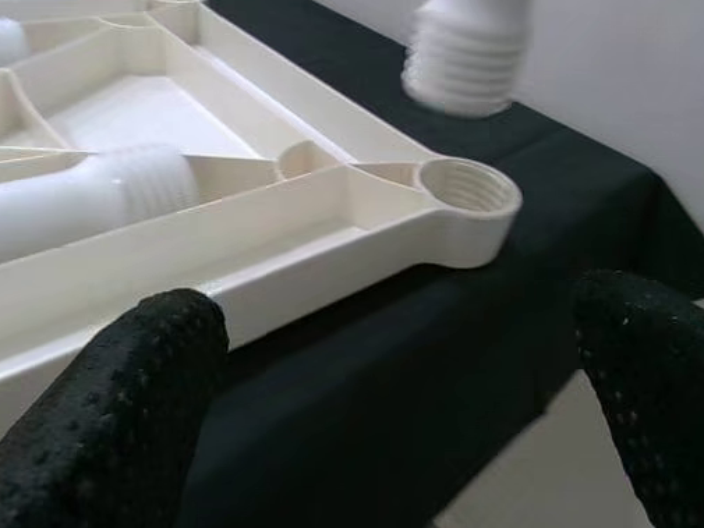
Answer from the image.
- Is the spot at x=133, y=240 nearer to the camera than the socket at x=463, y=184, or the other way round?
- The spot at x=133, y=240
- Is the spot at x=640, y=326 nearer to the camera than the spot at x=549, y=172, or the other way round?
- The spot at x=640, y=326
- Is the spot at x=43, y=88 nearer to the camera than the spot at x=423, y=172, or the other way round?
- The spot at x=423, y=172
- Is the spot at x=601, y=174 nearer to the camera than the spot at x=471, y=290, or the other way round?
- The spot at x=471, y=290
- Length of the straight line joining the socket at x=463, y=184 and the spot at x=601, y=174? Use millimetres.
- About 130 millimetres
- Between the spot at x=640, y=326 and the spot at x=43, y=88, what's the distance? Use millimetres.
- About 318 millimetres
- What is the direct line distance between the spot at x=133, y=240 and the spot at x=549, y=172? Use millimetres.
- About 246 millimetres
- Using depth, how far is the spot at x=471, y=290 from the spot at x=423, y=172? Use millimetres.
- About 58 millimetres
